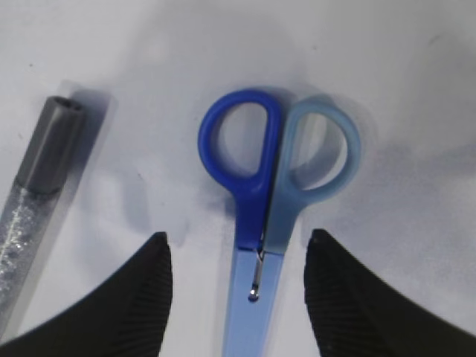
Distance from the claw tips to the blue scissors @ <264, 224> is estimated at 13 millimetres.
